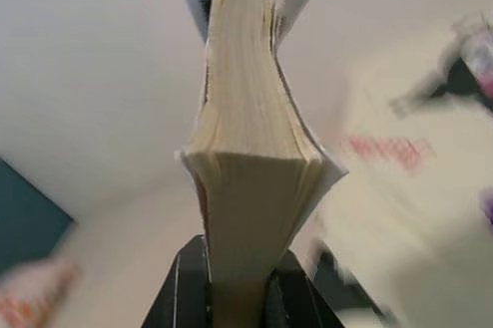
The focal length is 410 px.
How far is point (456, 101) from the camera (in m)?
0.588
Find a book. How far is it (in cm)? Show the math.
Position in the image: (260, 169)
Endpoints: (200, 203), (327, 189)
Span in pixels = √((327 - 200)² + (203 - 189)²) = 128 px
Real span ≈ 2.2 cm
Distance = focal length · real span / span in pixels = 410 · 2.2 / 128 = 7.0 cm
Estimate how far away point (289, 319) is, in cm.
6.9
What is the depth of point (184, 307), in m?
0.070
